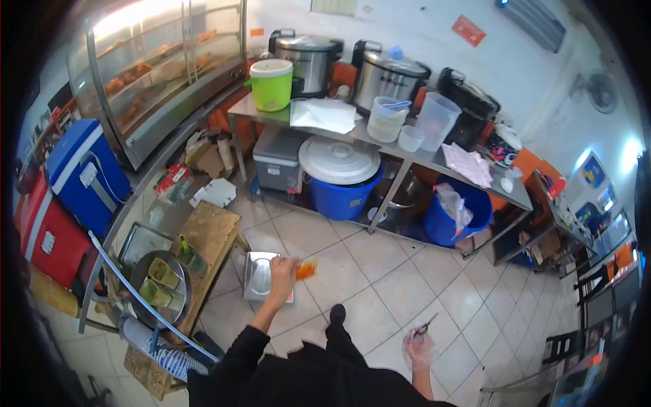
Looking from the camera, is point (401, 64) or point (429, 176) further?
point (429, 176)

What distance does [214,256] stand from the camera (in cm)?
88.4

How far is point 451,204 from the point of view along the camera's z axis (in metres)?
1.13

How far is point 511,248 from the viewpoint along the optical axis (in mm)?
1439

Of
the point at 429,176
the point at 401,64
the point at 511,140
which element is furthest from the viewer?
the point at 429,176

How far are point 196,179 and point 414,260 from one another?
5.968 feet

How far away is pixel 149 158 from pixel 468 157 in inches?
66.82

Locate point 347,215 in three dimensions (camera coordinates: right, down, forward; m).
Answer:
(0.100, 0.078, 1.416)

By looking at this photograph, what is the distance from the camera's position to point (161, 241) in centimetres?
106.1

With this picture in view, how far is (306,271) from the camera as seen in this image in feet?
1.78

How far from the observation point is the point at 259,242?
1.40 metres

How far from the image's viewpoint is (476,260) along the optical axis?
58.21 inches

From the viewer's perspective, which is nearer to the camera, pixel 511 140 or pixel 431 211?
pixel 511 140

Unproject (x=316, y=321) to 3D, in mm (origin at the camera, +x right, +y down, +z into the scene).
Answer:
(-106, 733, 1162)

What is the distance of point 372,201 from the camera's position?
145.2cm

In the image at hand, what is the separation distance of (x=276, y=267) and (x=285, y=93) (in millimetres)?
846

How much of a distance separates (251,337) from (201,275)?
25.17 inches

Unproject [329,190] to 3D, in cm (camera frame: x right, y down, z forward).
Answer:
(-2.2, -8.0, 122.7)

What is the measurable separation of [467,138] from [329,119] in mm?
907

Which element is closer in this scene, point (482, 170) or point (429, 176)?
point (482, 170)

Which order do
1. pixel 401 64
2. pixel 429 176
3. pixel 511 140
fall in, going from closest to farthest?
pixel 401 64 → pixel 511 140 → pixel 429 176

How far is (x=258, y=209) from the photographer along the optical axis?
1.55 metres

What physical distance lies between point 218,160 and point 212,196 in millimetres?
324
